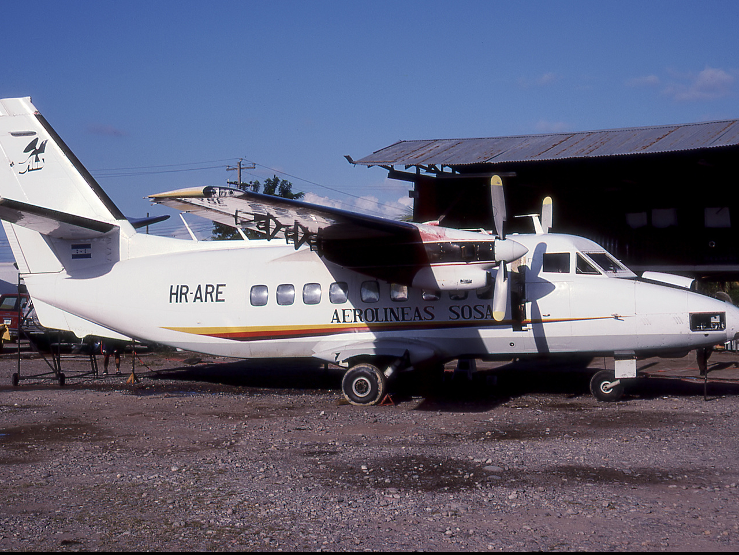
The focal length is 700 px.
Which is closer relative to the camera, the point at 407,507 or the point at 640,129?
the point at 407,507

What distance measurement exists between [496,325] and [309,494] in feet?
22.7

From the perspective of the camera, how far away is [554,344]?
1302 cm

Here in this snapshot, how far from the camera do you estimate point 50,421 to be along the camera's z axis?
37.3 feet

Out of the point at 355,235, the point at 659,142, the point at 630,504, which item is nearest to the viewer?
the point at 630,504

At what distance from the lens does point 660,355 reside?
1296 centimetres

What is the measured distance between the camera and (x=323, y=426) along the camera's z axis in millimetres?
10918

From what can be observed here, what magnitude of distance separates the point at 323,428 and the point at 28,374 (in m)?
11.2

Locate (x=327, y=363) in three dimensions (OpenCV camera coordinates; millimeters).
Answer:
(-884, 1821, 14858)

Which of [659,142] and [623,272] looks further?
[659,142]

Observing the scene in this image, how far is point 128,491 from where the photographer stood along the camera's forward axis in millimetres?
7242

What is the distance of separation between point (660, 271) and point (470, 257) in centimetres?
1686

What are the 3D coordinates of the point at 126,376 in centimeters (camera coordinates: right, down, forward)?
(-625, 255, 1808)

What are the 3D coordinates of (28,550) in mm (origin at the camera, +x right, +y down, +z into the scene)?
(-2623, 2095, 5408)

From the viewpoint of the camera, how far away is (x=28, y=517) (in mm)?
6305

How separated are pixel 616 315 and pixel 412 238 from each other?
391 centimetres

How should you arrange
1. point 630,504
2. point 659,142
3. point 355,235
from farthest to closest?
point 659,142, point 355,235, point 630,504

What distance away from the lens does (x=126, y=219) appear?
15785 mm

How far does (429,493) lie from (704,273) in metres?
22.5

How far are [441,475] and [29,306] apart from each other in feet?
66.6

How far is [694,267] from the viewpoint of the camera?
2525 cm

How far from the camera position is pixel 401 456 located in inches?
347
